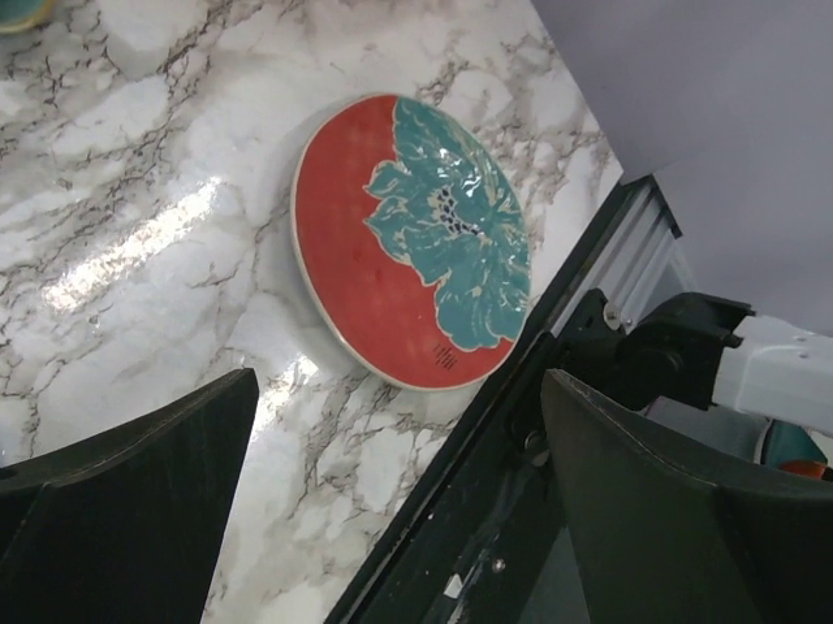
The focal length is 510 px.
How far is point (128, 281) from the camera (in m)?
0.265
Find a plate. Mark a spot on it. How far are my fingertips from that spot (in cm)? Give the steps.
Where the fingertips would meet: pixel (398, 382), depth ≈ 14.9 cm
Plate: pixel (411, 246), depth ≈ 37.3 cm
Ahead = object depth - fingertip depth = 37.3 - 14.9 = 22.4 cm
Right of the fingertips ≈ 0.0 cm
Down from the fingertips ≈ -7.1 cm
Distance = √(ahead² + right² + down²) = √(22.4² + 0.0² + (-7.1)²) = 23.5 cm
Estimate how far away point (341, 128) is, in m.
0.336
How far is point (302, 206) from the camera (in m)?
0.307
